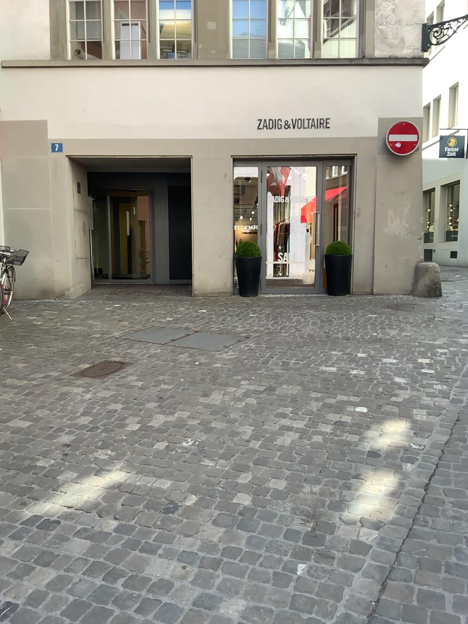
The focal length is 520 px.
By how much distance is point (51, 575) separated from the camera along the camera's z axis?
2.06 meters

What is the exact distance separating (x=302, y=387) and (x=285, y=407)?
459 mm

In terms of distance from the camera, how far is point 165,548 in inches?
86.6

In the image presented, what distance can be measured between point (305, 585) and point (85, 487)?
1.28 m

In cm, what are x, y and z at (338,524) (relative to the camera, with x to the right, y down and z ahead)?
(47, 97, 234)

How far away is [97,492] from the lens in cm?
265

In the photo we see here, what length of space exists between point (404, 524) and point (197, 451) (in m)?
1.26

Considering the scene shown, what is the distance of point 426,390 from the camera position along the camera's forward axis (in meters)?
4.05

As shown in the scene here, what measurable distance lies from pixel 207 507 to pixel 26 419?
1.75 metres

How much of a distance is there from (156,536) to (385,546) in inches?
38.8

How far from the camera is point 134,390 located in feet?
13.7

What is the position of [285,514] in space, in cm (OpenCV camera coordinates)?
(23, 96, 243)

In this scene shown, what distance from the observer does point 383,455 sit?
9.84 feet

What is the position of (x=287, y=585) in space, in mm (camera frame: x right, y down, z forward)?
(200, 1043, 1967)

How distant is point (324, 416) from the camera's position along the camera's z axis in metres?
3.57

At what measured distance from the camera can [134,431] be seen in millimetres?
3396

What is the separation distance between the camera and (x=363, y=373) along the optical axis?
4512mm
